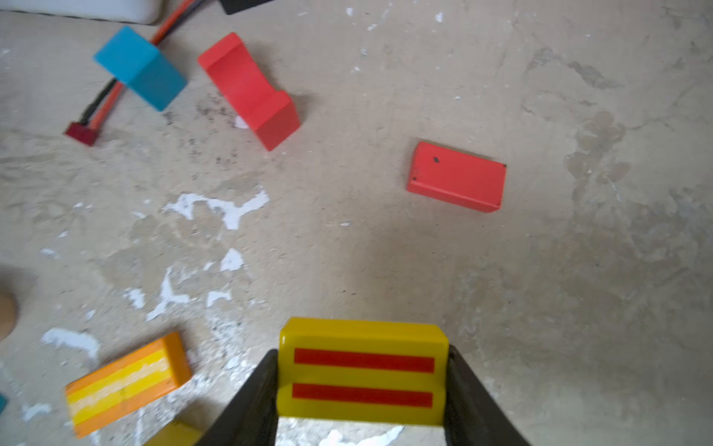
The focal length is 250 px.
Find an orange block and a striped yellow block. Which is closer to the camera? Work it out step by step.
Orange block: pixel (105, 395), depth ≈ 14.1 cm
Striped yellow block: pixel (360, 370), depth ≈ 8.0 cm
Comparison: 8.0 < 14.1
Closer to the camera: striped yellow block
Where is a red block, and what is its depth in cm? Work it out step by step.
Position in the image: (454, 177)
Endpoints: (412, 165), (503, 190)
Apparent span = √((503 − 412)² + (190 − 165)²) = 94 px
True span ≈ 6.0 cm
Distance from the camera = focal length × true span / apparent span = 250 × 6.0 / 94 = 16.0 cm
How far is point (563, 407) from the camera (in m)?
0.158
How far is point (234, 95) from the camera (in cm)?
16.9
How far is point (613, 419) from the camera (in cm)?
15.7
